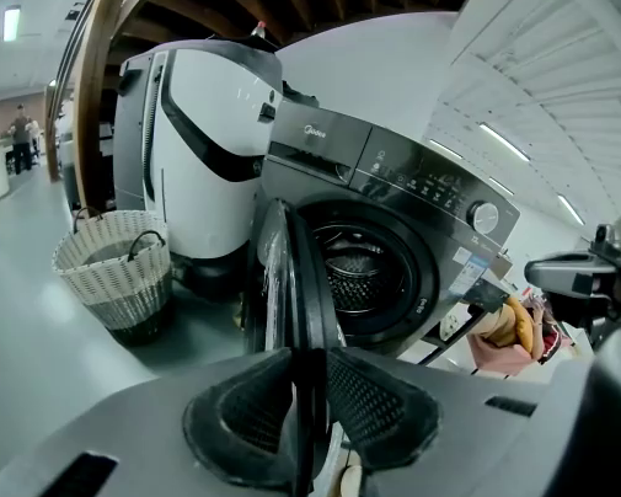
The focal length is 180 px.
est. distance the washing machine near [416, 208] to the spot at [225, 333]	0.83 m
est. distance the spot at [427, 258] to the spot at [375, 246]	0.12 m
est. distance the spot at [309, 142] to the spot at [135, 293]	0.65 m
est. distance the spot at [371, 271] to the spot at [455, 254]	0.21 m
